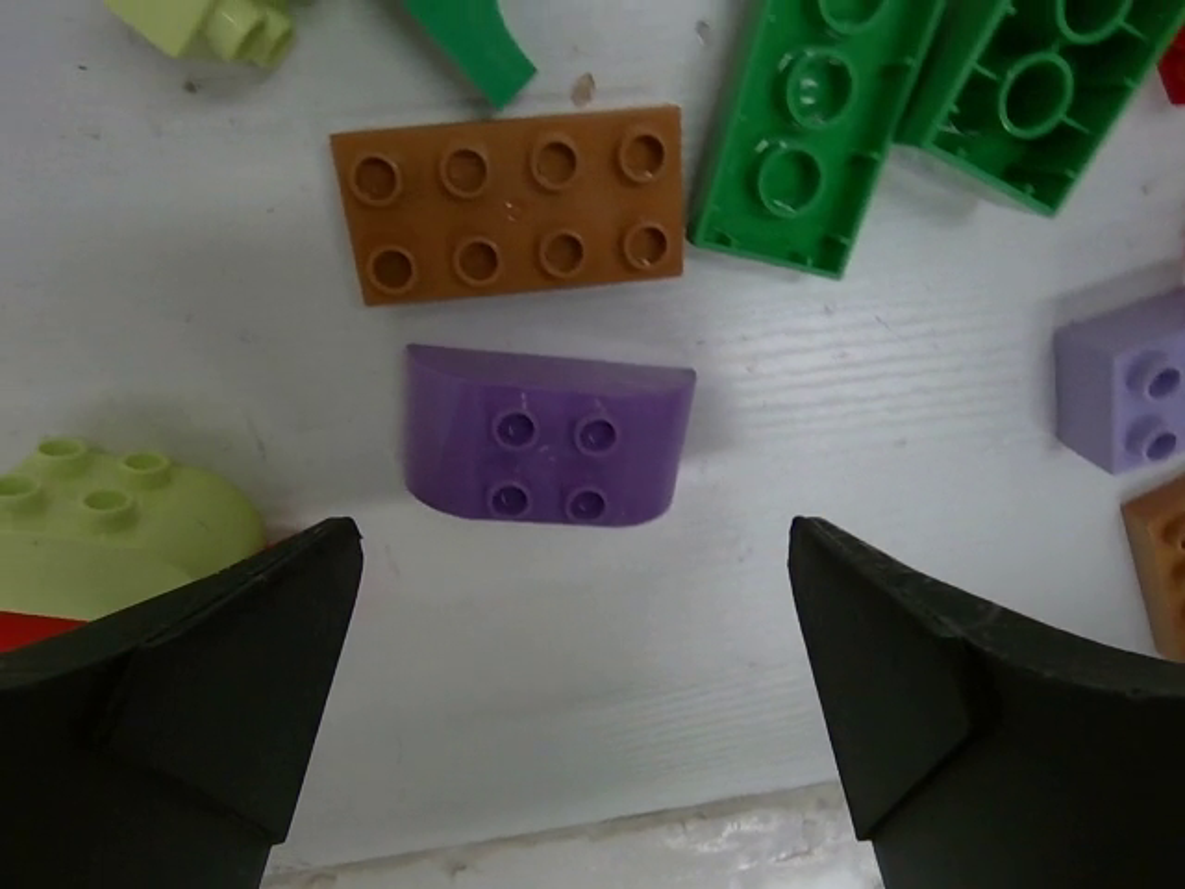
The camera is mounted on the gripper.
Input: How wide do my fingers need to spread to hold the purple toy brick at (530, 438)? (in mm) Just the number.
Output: 35
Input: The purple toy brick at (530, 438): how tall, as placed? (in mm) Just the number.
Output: 23
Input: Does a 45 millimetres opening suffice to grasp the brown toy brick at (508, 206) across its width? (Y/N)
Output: Y.
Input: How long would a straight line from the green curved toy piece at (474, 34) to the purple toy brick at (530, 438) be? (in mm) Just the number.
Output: 71
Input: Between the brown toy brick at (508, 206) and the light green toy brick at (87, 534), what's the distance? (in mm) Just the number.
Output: 99
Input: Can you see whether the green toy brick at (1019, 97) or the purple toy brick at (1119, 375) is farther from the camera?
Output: purple toy brick
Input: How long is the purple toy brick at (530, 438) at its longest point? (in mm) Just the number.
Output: 60
